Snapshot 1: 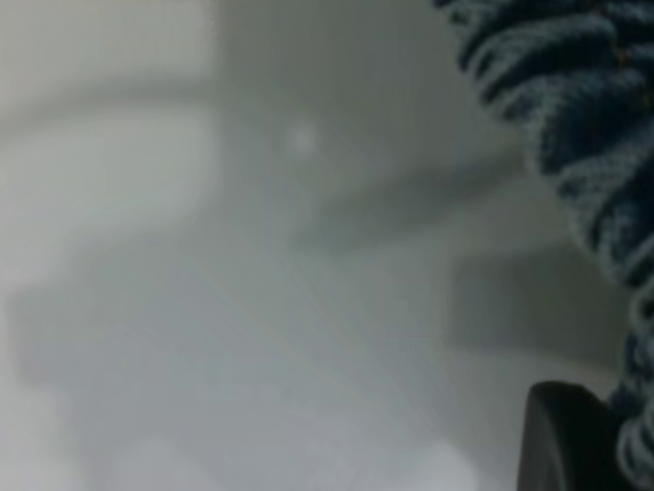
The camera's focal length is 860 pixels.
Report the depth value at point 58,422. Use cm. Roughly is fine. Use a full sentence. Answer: The image puts point 58,422 at a depth of 16cm.
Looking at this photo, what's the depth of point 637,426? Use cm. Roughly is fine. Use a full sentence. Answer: The z-distance from the camera to point 637,426 is 11cm.
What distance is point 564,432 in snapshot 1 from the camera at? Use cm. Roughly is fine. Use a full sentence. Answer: From the lens, point 564,432 in snapshot 1 is about 11cm away.
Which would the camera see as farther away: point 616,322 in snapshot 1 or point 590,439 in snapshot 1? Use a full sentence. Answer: Of the pair point 616,322 in snapshot 1 and point 590,439 in snapshot 1, the one farther out is point 616,322 in snapshot 1.
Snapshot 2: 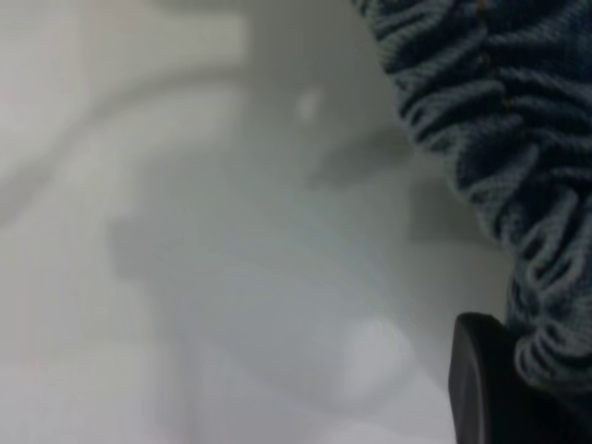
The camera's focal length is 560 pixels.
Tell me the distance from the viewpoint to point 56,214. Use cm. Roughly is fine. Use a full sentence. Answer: The range from the camera to point 56,214 is 16cm.
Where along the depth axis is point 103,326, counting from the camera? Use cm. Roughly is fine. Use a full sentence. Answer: The range from the camera to point 103,326 is 17cm.
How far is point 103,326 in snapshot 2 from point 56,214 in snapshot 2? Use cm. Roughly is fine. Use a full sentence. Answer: Point 56,214 in snapshot 2 lies at a distance from point 103,326 in snapshot 2 of about 4cm.
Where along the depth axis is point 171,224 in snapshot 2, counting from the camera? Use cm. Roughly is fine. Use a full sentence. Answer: From the look of it, point 171,224 in snapshot 2 is 16cm from the camera.
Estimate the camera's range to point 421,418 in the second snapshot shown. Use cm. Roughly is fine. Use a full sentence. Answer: The depth of point 421,418 in the second snapshot shown is 19cm.
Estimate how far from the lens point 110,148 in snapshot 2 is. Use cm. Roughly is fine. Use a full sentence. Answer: Measured from the camera, point 110,148 in snapshot 2 is 16cm away.
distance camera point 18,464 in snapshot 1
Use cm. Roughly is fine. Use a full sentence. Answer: The depth at point 18,464 in snapshot 1 is 16cm.
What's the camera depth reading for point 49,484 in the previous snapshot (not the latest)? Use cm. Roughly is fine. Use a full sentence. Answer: The distance from the camera to point 49,484 in the previous snapshot (not the latest) comes out to 16cm.
